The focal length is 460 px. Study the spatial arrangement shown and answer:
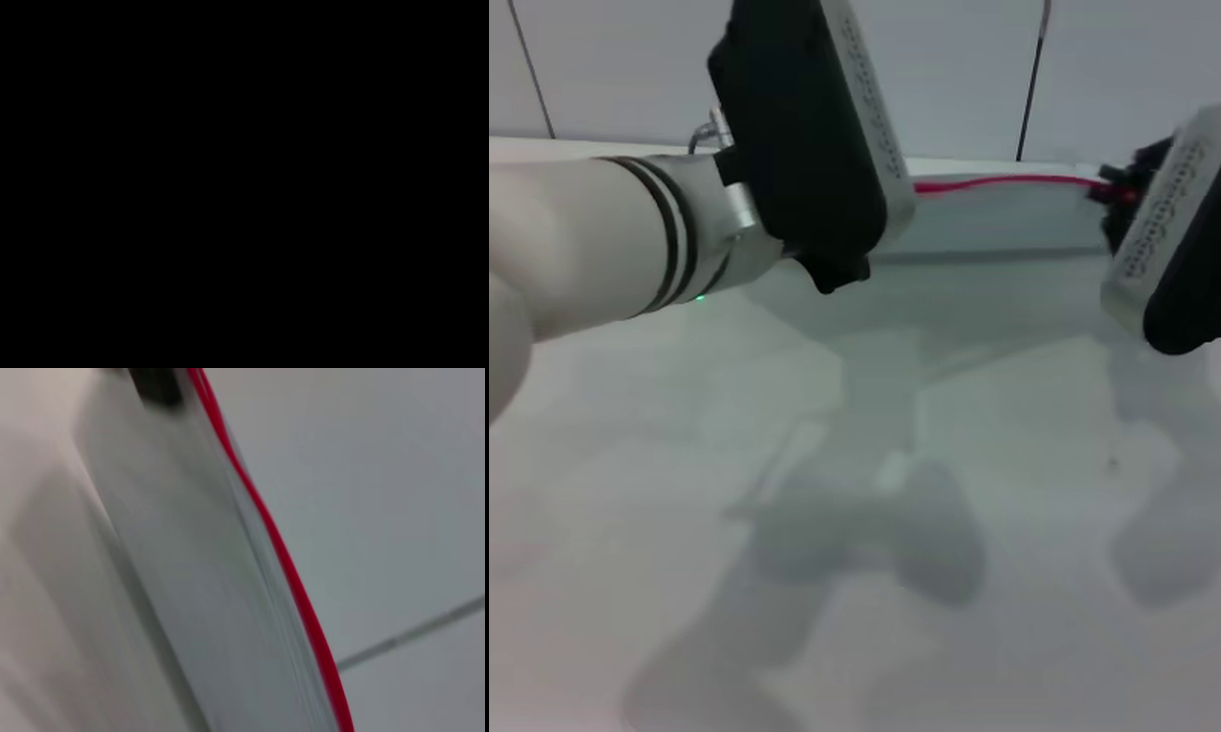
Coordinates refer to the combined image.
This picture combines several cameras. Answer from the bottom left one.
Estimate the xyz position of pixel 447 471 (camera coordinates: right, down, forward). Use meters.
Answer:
(0.133, -0.053, 0.307)

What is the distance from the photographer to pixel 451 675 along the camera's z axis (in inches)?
11.97

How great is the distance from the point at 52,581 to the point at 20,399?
4.75 inches

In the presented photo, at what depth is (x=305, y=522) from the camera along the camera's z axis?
0.36 meters

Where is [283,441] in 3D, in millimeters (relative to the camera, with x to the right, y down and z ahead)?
(28, -84, 353)

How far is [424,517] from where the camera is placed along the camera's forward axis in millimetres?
315

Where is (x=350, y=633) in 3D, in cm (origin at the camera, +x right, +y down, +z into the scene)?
(7.5, 6.1, 33.9)

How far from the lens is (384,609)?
32.7cm

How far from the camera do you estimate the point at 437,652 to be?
12.15 inches

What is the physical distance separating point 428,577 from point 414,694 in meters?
0.08

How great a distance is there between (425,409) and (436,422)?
0.01 meters

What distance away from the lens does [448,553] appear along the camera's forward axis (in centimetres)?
30.6

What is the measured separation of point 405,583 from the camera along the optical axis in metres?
0.32

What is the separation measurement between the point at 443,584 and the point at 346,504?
0.09m

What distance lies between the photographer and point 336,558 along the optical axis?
1.132 feet

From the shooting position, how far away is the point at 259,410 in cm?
34.7

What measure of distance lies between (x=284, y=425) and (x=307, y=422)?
17 mm

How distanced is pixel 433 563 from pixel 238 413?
0.18 m
